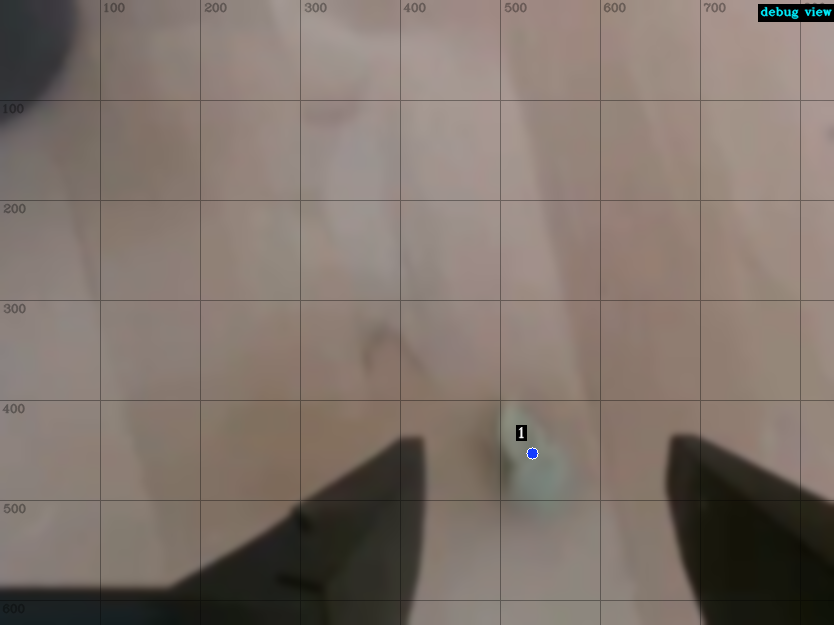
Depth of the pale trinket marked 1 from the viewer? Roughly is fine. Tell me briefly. 0.15 meters from the camera.
